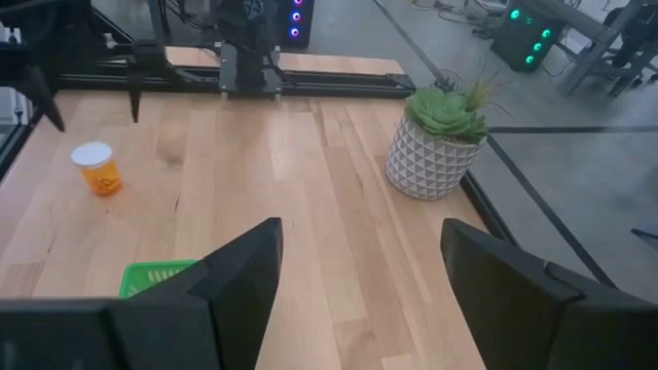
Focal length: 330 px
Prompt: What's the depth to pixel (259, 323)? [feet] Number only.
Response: 0.3

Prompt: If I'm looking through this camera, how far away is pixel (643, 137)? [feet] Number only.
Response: 9.1

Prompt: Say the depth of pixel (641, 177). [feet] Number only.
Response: 7.8

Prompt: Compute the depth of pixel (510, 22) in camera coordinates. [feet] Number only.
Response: 11.0

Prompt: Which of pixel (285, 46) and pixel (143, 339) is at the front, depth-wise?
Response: pixel (143, 339)

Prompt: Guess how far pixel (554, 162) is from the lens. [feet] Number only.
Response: 7.6

